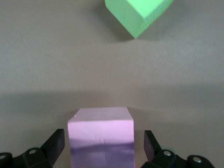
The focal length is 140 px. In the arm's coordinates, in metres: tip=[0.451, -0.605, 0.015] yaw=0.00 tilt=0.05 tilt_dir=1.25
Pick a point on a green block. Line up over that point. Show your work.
Green block: pixel (140, 14)
Spot straight below the gripper: (104, 136)
Gap right in the picture: about 0.037 m
Gap up in the picture: about 0.127 m
Picture right, in the arm's axes = (cos(yaw), sin(yaw)) = (cos(0.00), sin(0.00)) = (1.000, 0.000)
Picture up, in the arm's axes = (-sin(yaw), cos(yaw)) = (0.000, 1.000)
Move = gap right * picture right + gap up * picture up = 0.037 * (1.000, 0.000) + 0.127 * (0.000, 1.000) = (0.037, 0.127) m
Target = tip + move = (0.451, -0.605) + (0.037, 0.127) = (0.488, -0.478) m
Length of the move = sqrt(0.037^2 + 0.127^2) = 0.132 m
Lined up before the move (within 0.02 m)? 0.132 >= 0.02, so no
